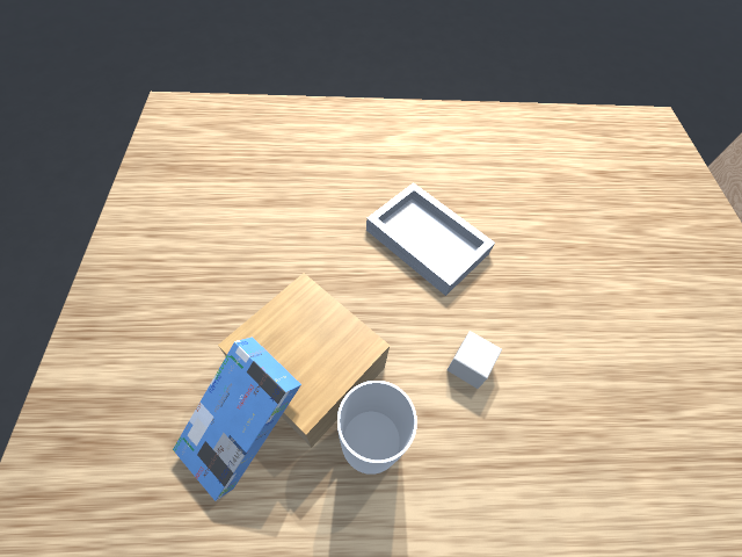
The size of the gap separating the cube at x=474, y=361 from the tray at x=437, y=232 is 6 cm.
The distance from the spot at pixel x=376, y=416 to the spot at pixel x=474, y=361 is 10 cm.
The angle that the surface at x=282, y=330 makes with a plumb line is 90 degrees.
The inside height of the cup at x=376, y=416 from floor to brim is 8 cm.
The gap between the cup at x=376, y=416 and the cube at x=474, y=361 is 7 cm.
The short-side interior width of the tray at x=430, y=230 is 6 cm.
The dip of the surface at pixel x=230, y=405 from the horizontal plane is 42 degrees.
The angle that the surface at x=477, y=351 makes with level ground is 0 degrees.
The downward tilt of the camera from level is 59 degrees.
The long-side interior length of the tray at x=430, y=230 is 11 cm.
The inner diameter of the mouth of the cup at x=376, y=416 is 5 cm.
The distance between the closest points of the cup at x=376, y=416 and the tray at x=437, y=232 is 15 cm.
